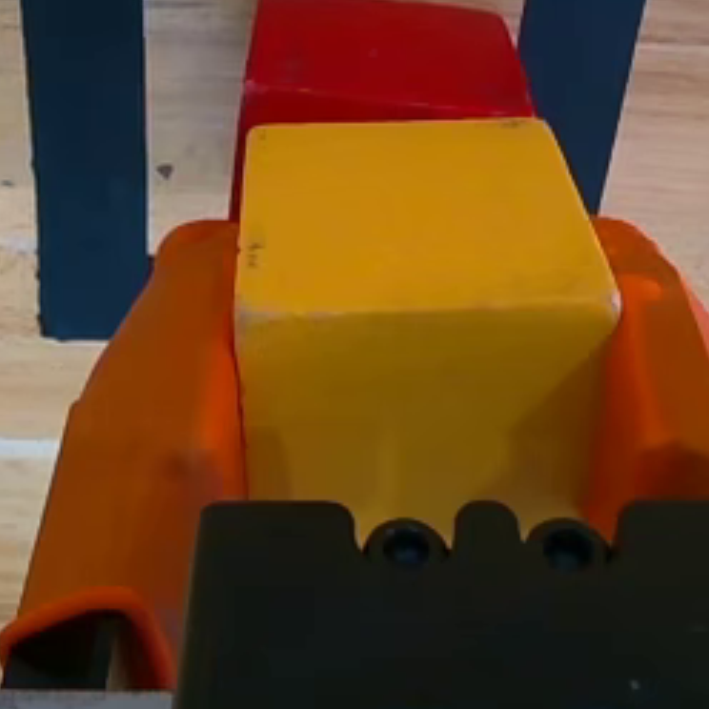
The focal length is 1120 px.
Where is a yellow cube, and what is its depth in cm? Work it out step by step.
Position in the image: (427, 304)
Endpoints: (235, 331), (615, 322)
Size in pixels = √((615 - 235)² + (331 - 322)²) = 380 px
Physical size ≈ 3.9 cm
Depth = focal length · physical size / size in pixels = 1120 · 3.9 / 380 = 11.5 cm
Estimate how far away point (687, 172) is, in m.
0.201
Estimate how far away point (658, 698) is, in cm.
6.8
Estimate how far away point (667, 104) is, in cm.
19.4
